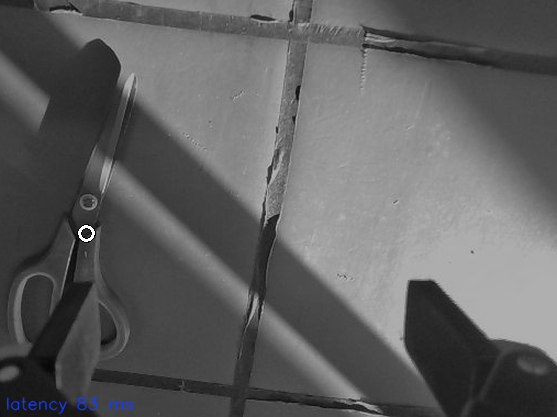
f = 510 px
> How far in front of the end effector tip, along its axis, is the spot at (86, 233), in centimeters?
14.0cm
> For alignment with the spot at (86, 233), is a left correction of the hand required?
yep
